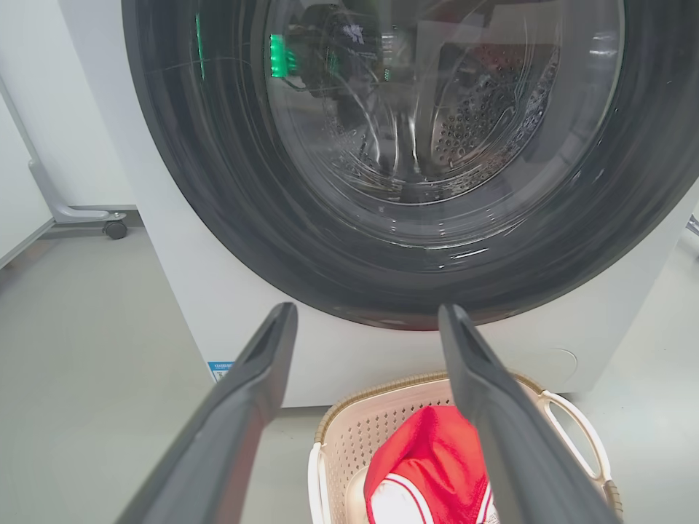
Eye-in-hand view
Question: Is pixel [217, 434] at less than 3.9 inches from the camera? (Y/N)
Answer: Y

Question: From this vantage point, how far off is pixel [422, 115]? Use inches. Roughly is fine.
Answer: 13 inches

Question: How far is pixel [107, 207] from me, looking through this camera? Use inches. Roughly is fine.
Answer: 42 inches

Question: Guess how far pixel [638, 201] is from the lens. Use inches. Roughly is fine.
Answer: 12 inches

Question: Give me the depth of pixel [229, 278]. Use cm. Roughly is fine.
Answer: 40 centimetres

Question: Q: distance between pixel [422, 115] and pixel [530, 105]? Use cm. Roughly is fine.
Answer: 10 centimetres

